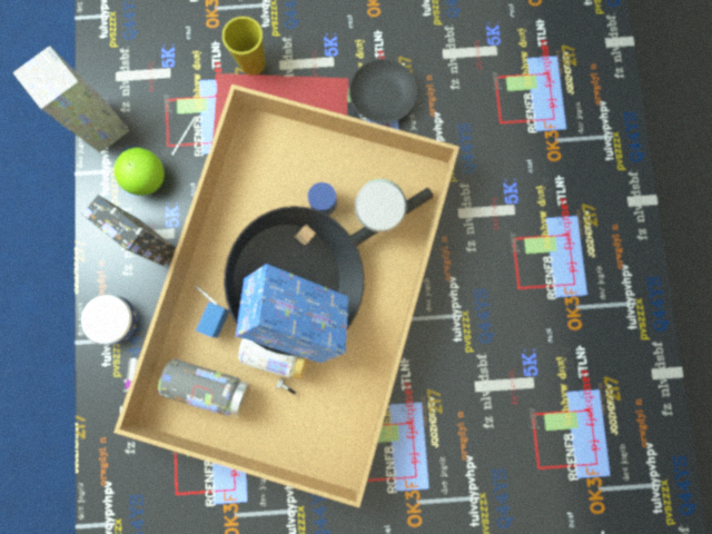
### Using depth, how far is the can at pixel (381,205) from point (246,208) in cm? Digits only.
25.3

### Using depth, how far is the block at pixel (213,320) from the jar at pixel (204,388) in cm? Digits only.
11.1

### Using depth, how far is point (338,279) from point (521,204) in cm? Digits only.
35.2

